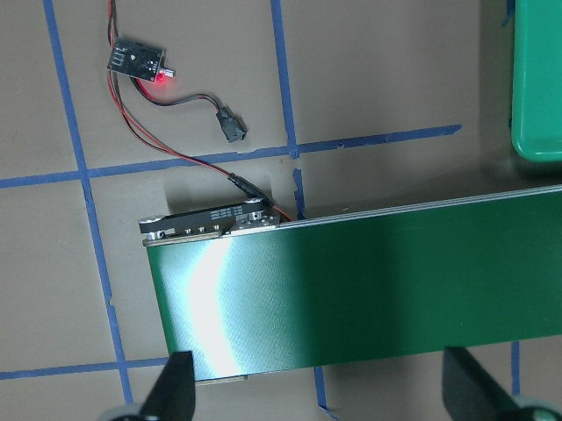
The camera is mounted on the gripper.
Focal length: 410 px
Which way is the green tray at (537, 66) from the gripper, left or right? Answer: Right
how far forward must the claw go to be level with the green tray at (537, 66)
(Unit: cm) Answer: 29.6 centimetres
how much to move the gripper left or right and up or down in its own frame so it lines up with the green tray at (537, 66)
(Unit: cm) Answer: Right: 25.6 centimetres, then up: 18.1 centimetres
